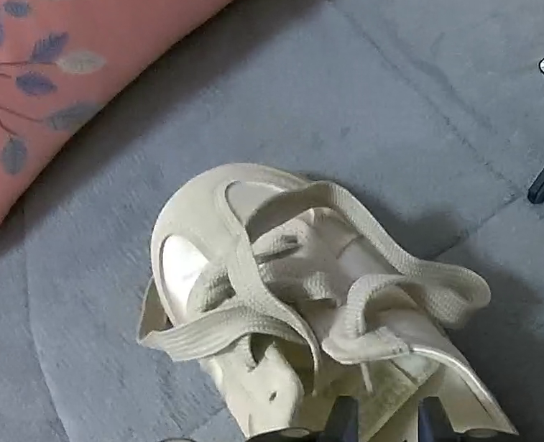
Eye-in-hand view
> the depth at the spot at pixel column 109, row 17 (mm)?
309 mm
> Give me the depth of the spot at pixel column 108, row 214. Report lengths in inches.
13.5 in
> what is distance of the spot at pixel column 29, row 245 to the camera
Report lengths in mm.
360 mm
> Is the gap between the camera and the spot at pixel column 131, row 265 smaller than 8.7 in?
Nope
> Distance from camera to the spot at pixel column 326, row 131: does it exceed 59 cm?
Nope
